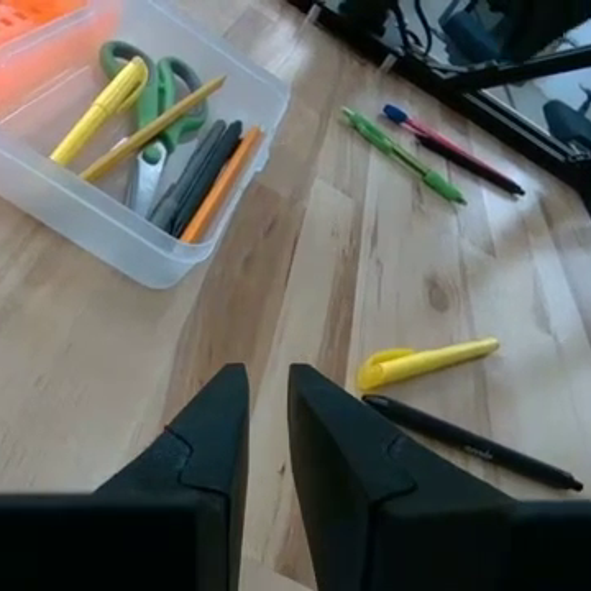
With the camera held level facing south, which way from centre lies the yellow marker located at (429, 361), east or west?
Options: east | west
west

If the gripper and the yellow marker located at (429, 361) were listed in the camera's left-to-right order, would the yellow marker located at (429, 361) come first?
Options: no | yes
no

